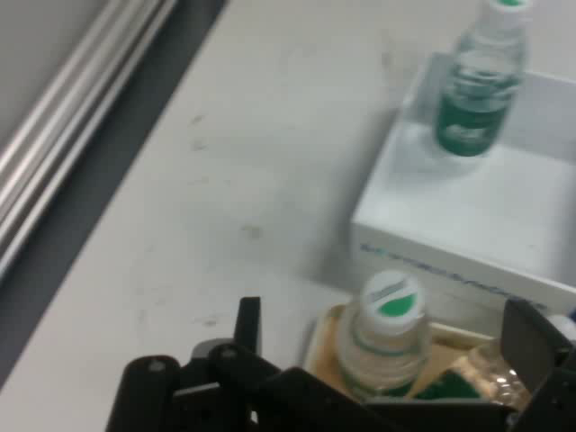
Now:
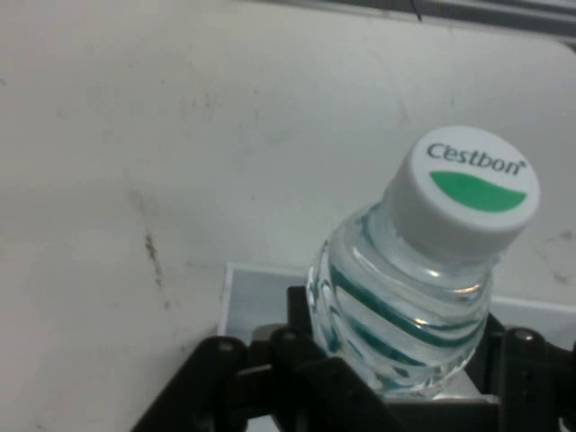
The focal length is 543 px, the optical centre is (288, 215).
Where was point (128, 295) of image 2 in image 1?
[357, 71]
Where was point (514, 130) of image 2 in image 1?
out of view
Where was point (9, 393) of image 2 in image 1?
[292, 107]
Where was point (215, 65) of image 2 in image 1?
out of view
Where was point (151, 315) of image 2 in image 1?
[369, 82]
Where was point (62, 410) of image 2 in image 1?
[317, 119]
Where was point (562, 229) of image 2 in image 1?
out of view
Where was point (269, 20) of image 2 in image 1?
out of view
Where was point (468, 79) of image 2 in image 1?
out of view
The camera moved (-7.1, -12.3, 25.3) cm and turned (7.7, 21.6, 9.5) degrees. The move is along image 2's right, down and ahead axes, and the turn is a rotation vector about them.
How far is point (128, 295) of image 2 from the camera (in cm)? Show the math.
In image 1: (357, 71)
Lens distortion: small
Without the rotation = (357, 71) rotated by (-7.7, -21.6, -9.5) degrees = (131, 152)
Disparity in y = 152 − 295 = -143 px
Pixels from centre = 152 − 215 = -63 px
Depth = (focal length × move down − pixels from centre × move ahead) ÷ disparity = (543 × (-12.3) − (-63) × 25.3) ÷ (-143) = (-6678.9 − (-1593.9)) ÷ (-143) = -5085 ÷ (-143) = 35.6 cm
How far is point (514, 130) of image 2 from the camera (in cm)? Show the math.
In image 1: out of view, so can't triangulate
Estimated depth ≈ 50.4 cm
